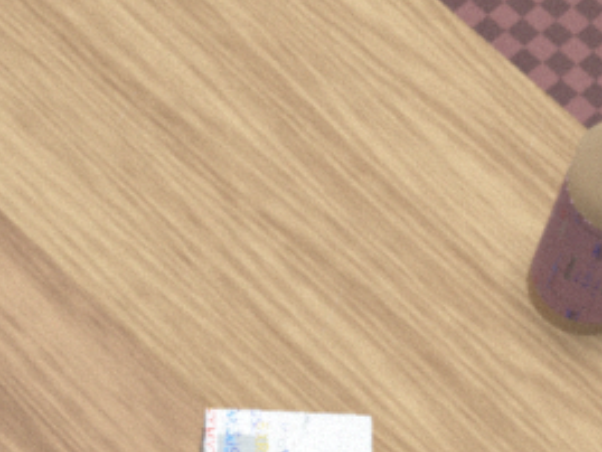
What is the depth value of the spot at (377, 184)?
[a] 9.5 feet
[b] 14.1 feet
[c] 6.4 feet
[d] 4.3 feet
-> [d]
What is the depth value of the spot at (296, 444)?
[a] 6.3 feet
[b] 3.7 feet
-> [b]
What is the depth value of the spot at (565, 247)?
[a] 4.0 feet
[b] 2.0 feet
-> [a]
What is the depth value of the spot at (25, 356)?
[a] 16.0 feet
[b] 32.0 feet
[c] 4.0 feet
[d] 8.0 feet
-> [c]
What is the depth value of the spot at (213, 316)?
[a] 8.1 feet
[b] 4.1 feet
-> [b]
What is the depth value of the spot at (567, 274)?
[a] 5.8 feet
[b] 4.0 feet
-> [b]
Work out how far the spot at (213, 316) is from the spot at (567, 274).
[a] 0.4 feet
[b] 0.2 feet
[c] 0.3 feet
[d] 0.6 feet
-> [d]
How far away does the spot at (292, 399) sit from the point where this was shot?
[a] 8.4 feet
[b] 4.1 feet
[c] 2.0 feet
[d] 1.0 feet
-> [b]
